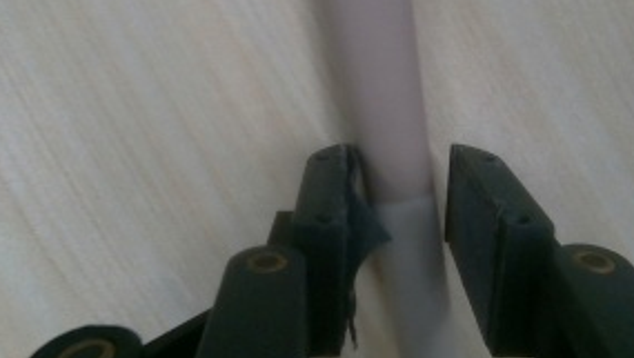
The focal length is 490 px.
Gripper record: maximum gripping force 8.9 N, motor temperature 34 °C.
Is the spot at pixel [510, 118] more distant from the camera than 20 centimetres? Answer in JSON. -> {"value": false}
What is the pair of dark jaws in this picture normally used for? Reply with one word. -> Gripping
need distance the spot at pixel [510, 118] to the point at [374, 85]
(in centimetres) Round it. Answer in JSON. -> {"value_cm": 5}
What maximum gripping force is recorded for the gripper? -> The gripper's maximum gripping force is recorded as 8.9 N.
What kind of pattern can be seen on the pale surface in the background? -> It has faint wood-grain streaks running diagonally.
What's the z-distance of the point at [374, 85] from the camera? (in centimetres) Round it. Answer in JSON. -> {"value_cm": 9}
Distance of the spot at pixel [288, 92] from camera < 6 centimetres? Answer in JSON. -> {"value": false}
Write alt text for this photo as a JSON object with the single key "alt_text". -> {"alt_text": "Two dark gripper jaws on either side of a pale rod-like object lying on a light wood-grain surface."}
